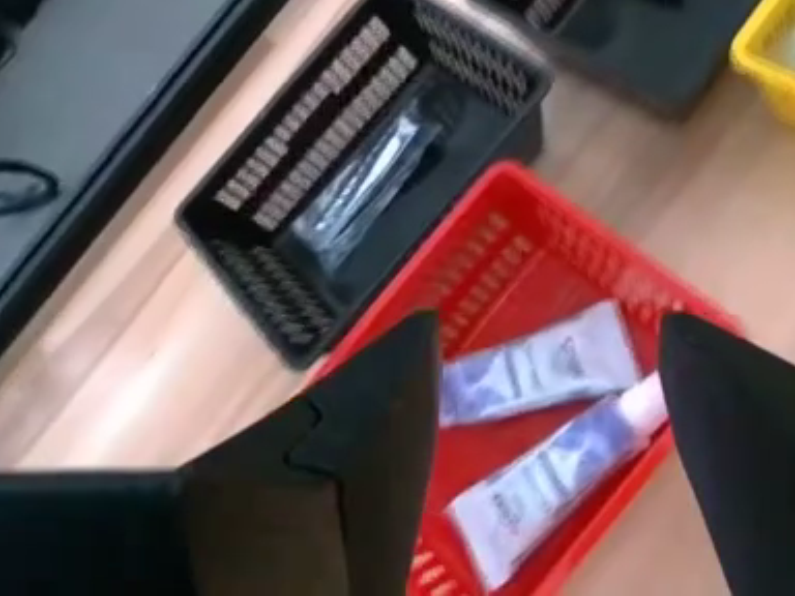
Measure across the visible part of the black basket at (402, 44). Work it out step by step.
Real size ≈ 15.6 cm
Opposite edges: (232, 294), (489, 37)
Apparent size = √((489 − 232)² + (294 − 37)²) = 363 px
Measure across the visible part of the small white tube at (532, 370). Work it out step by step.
Real size ≈ 2.8 cm
Opposite edges: (522, 340), (544, 407)
Apparent size = √((544 − 522)² + (407 − 340)²) = 71 px
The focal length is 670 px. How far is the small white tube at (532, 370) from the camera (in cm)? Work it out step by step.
Distance = focal length × real size ÷ apparent size = 670 × 2.8 ÷ 71 = 26.4 cm
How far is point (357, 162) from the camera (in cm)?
34.4
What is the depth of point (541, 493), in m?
0.249
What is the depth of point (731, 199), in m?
0.279
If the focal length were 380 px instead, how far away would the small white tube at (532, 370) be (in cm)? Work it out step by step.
Distance = focal length × real size ÷ apparent size = 380 × 2.8 ÷ 71 = 15.0 cm
